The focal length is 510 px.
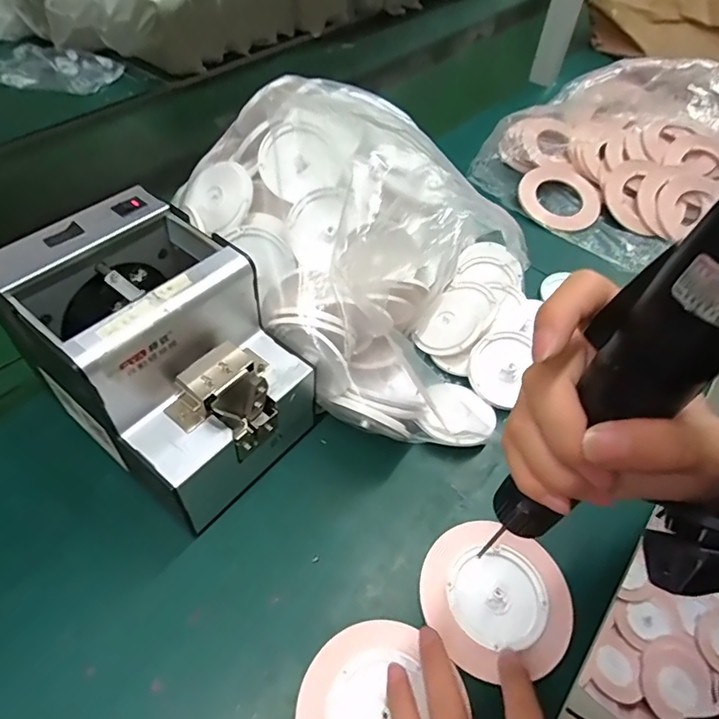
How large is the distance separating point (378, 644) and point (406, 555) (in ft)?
0.211

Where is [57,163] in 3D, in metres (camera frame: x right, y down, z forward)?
(-0.412, -0.267, 0.703)

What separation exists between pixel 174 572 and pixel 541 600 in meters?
0.251

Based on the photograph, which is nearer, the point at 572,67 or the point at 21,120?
the point at 21,120

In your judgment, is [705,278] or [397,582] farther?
[397,582]

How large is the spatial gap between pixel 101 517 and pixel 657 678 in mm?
855

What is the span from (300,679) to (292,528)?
93 millimetres

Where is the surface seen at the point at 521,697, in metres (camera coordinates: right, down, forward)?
(0.090, 0.188, 0.286)

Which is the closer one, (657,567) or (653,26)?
(657,567)

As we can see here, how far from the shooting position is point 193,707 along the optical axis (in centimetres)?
30.6

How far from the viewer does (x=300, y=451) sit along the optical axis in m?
0.408

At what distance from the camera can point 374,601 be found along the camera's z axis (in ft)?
1.160

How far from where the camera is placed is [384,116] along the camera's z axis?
0.461 meters

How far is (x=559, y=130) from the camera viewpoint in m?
0.705

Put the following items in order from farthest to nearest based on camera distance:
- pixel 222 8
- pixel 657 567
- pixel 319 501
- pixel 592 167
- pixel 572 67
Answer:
pixel 572 67
pixel 222 8
pixel 592 167
pixel 319 501
pixel 657 567

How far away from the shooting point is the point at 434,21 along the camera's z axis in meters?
1.161

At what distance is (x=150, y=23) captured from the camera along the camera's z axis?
2.516 feet

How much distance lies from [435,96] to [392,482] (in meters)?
0.788

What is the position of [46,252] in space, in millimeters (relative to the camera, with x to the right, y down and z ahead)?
(-197, -67, 324)

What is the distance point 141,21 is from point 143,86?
88 millimetres

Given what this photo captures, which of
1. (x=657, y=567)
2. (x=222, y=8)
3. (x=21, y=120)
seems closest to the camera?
(x=657, y=567)

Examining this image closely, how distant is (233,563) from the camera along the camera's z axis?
354 millimetres

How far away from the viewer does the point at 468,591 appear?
35.0 cm
